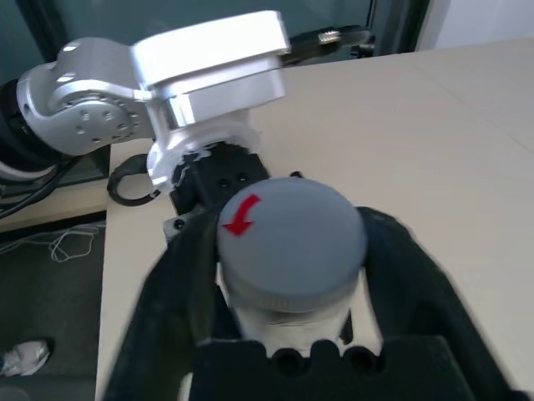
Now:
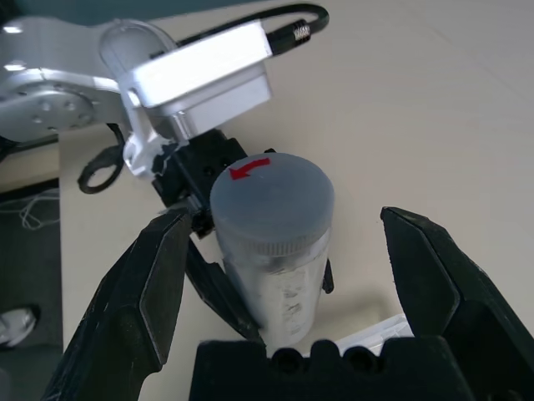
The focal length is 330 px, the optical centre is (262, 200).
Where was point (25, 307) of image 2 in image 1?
[41, 340]
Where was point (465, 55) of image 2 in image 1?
[487, 117]
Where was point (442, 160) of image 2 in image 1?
[467, 214]
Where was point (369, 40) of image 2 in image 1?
[394, 100]
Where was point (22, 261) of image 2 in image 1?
[44, 292]
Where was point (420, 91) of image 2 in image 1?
[444, 148]
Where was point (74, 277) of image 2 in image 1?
[104, 302]
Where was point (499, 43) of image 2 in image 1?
[521, 107]
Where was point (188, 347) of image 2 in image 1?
hidden
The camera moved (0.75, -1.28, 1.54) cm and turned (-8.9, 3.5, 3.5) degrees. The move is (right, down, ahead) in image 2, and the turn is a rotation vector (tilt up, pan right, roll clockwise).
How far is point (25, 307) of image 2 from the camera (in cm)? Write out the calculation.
In image 1: (41, 340)
Lens distortion: small
Corrected for the turn = (41, 340) rotated by (8.9, -3.5, -3.5) degrees = (31, 301)
Parallax in x = 31 - 25 = 6 px, too small to triangulate
Estimated depth ≈ 92.3 cm
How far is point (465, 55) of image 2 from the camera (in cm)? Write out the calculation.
In image 1: (487, 117)
Lens distortion: small
Corrected for the turn = (487, 117) rotated by (8.9, -3.5, -3.5) degrees = (463, 51)
Parallax in y = 51 - 55 = -4 px, too small to triangulate
Estimated depth ≈ 53.2 cm
